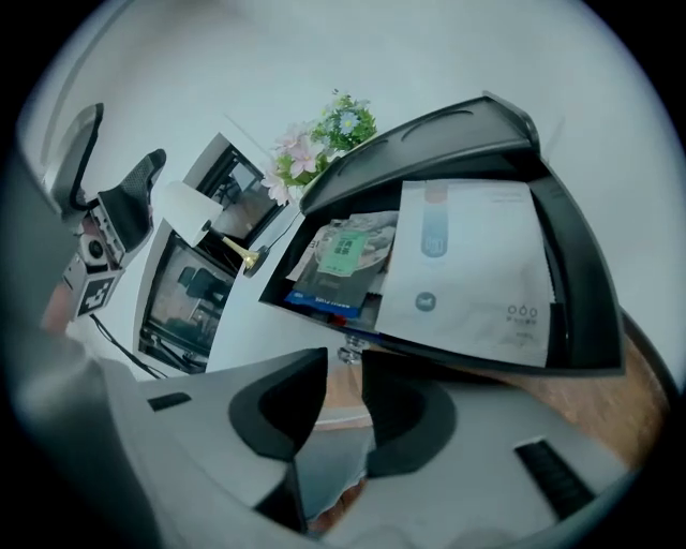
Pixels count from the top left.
farther target (the surface at 346,201, the surface at 333,286): surface at 346,201
closest to lens, the surface at 276,315 or the surface at 333,243: surface at 333,243
the surface at 343,179 vs the surface at 202,340 farther: surface at 202,340
depth at the surface at 342,284 (cm): 12.8
